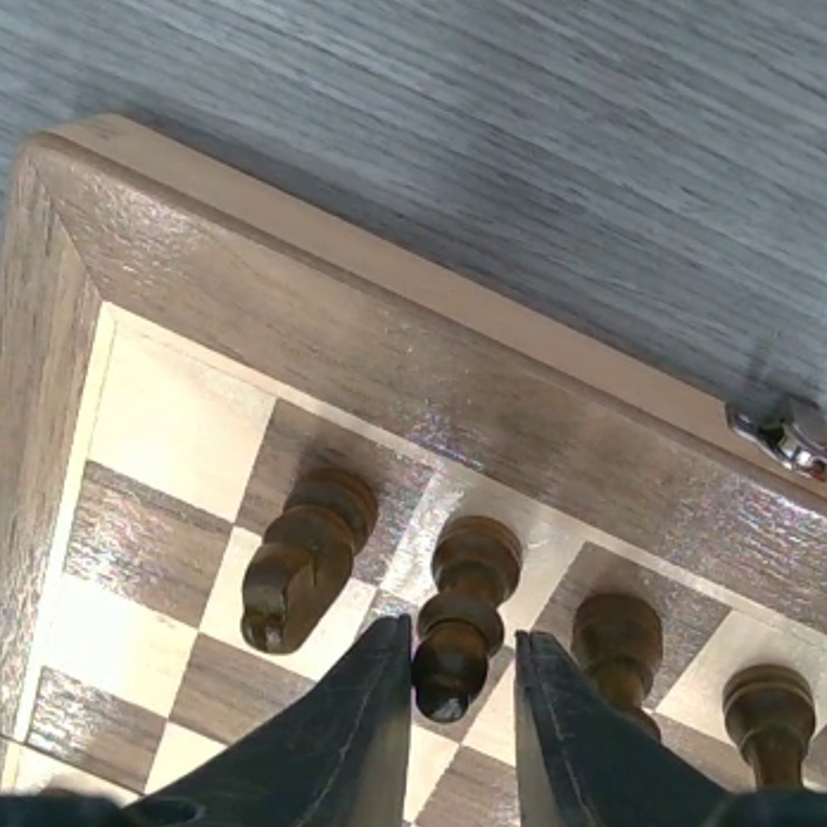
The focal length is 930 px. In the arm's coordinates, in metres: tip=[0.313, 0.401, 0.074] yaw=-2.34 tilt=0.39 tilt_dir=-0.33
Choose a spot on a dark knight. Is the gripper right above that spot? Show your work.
Dark knight: pixel (302, 564)
Going straight down, the gripper lands at: (460, 633)
Error right in the image ≈ -0.025 m
Error up in the image ≈ 0.012 m
Image right, in the arm's axes = (cos(yaw), sin(yaw)) = (cos(-2.34), sin(-2.34)) = (-0.696, -0.718)
Image up, in the arm's axes = (-sin(yaw), cos(yaw)) = (0.718, -0.696)
Move = error right × image right + error up × image up = -0.025 × (-0.696, -0.718) + 0.012 × (0.718, -0.696) = (0.026, 0.010) m
Goal = tip + move = (0.313, 0.401) + (0.026, 0.010) = (0.339, 0.411) m
Length of the move = √(0.026² + 0.010²) = 0.028 m
Lined up (within 0.02 m)? 0.028 ≥ 0.02, so no
